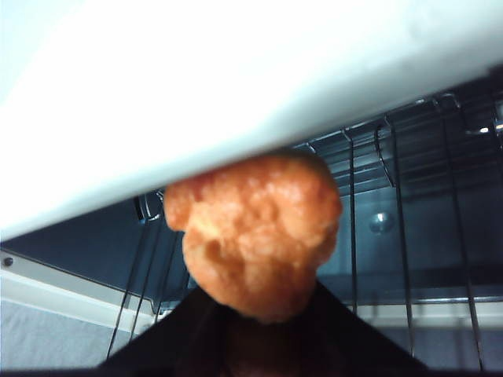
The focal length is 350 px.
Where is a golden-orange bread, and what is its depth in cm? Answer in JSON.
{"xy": [257, 217], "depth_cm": 8.0}
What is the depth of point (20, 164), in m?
0.106
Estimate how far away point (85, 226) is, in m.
0.260
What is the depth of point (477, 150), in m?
0.210
